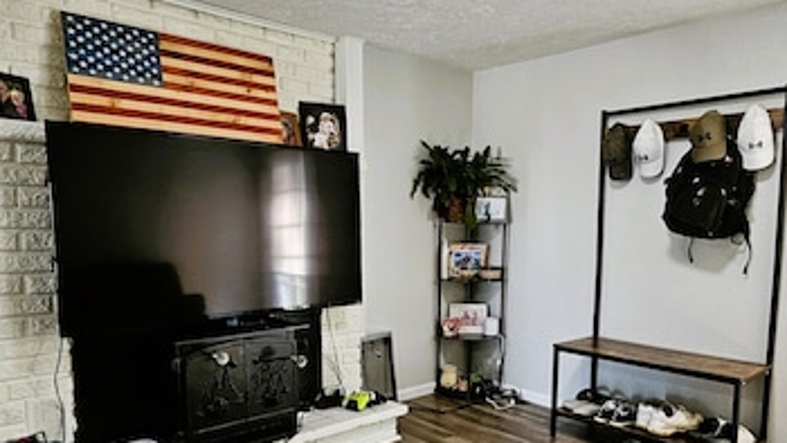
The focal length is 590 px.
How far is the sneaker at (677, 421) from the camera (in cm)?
300.8
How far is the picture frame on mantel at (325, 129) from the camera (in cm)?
328.1
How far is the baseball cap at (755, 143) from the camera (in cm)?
284.0
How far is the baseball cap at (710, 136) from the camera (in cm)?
296.1
